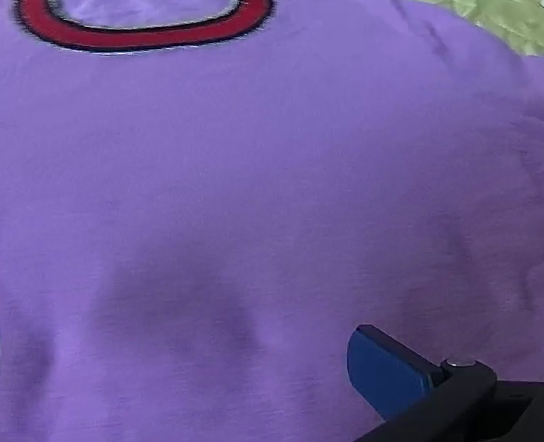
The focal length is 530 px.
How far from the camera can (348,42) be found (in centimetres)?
31.3

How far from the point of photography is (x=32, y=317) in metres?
0.18

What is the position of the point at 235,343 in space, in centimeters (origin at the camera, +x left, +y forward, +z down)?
(1.2, 18.5, 4.4)

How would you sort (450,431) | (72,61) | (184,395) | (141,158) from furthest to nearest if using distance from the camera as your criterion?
(72,61) > (141,158) > (184,395) > (450,431)

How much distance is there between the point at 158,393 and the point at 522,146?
0.754 ft

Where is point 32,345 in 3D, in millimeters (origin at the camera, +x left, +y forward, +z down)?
(84, 170, 46)

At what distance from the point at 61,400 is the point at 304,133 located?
0.16 meters

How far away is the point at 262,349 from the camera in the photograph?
7.28 inches

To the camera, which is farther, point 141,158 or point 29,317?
point 141,158

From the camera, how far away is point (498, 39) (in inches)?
13.52

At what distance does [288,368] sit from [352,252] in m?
0.06

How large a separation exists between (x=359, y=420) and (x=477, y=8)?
34.9 centimetres

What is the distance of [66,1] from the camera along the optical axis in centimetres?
31.4

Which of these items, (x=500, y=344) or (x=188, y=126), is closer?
(x=500, y=344)

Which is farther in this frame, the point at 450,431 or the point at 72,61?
the point at 72,61

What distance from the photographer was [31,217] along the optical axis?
0.20 metres

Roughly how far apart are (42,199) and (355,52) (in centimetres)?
20.2

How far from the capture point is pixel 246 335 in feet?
0.61

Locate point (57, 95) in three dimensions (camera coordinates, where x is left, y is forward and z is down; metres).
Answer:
(0.109, 0.250, -0.066)

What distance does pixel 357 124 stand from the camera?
264 mm

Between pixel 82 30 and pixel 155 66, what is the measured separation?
2.45 inches

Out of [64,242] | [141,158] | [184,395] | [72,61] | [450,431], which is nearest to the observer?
[450,431]

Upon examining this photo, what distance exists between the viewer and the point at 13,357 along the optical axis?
166 mm
